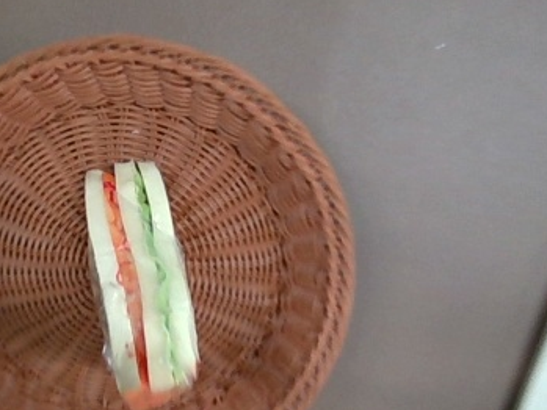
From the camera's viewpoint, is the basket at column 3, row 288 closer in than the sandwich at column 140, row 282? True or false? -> false
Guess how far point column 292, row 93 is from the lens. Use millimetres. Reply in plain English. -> It's roughly 424 mm from the lens.
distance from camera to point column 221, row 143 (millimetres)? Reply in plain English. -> 410 mm.
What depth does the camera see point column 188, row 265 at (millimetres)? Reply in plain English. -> Depth: 407 mm.
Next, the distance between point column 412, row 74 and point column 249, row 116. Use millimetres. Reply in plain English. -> Around 128 mm.
